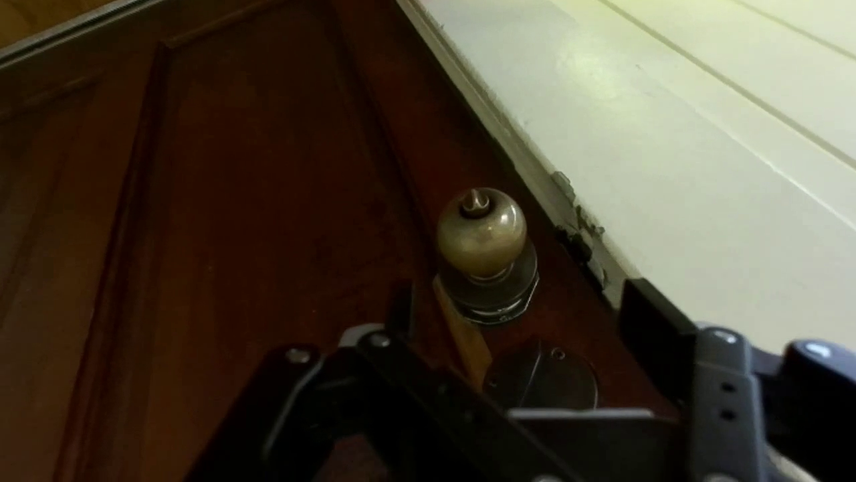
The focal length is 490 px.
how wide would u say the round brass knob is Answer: 5.2 cm
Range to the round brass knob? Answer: 27.7 cm
